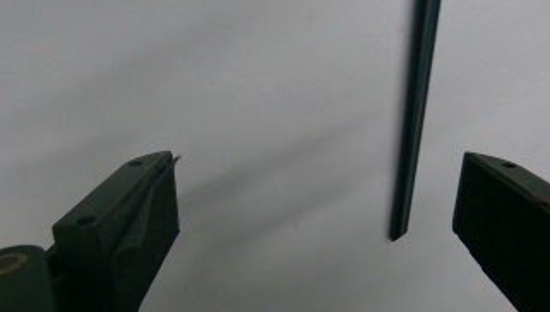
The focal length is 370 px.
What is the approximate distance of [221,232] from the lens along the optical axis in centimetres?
13.0

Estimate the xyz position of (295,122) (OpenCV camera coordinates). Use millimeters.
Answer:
(7, -12, 130)

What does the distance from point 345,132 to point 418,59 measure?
3.7 centimetres

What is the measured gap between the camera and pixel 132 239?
0.071 meters

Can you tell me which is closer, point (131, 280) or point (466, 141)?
point (131, 280)

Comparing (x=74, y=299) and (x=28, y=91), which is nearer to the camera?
(x=74, y=299)

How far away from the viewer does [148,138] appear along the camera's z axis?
12.4 centimetres

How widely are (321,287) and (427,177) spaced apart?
5.7cm

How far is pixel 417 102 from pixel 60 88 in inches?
4.72

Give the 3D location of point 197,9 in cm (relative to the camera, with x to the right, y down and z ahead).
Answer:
(-2.5, -4.8, 12.3)

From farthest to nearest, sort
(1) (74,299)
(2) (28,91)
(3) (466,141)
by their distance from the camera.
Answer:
(3) (466,141)
(2) (28,91)
(1) (74,299)

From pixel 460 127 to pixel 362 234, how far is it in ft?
0.179

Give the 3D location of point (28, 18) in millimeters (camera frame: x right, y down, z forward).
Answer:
(-77, -43, 116)

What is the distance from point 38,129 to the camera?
11.9 centimetres

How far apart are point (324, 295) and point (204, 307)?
4.3cm

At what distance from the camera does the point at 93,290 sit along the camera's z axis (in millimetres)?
66

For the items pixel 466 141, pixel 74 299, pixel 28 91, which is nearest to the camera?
pixel 74 299

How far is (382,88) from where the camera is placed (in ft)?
0.438

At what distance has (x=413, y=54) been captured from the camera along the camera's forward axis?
0.133 metres

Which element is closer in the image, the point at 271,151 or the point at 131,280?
the point at 131,280

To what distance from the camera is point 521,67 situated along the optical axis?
0.140 m

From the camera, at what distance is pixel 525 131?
14.3 centimetres

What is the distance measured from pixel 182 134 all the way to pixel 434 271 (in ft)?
0.353
